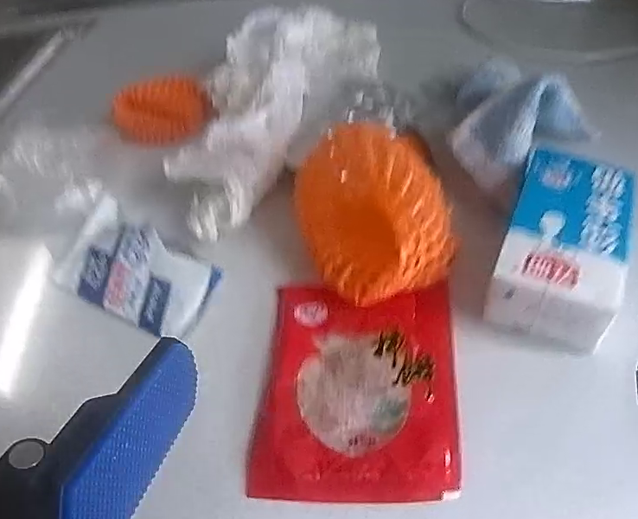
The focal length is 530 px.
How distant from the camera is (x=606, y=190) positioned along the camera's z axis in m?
0.260

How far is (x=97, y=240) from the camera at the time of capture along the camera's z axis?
31.9 centimetres

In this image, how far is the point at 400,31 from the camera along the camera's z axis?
0.473 meters

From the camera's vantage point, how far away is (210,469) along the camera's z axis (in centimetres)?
23.2

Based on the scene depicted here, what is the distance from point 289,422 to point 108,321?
0.407 ft

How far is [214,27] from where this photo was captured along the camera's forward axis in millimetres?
512

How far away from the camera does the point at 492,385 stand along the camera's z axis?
24.4 cm

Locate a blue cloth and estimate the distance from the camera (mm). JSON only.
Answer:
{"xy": [517, 117], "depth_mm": 279}

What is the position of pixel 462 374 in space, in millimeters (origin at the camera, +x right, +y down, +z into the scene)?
(68, 57, 249)

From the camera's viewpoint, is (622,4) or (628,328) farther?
(622,4)

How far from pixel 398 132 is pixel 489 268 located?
0.116m

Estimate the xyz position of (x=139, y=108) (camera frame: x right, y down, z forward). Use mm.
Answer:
(-138, -108, 373)

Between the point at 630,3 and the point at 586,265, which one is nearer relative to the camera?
the point at 586,265

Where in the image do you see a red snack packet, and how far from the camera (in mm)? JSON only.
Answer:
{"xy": [357, 398], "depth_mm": 242}

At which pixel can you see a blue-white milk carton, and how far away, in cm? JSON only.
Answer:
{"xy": [569, 251], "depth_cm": 23.7}

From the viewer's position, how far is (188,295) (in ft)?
0.949

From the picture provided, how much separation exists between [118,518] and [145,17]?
59.1cm

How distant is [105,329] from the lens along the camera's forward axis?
286 mm

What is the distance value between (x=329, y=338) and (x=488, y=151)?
0.139 metres

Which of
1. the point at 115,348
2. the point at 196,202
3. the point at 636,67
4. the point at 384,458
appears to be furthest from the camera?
the point at 636,67
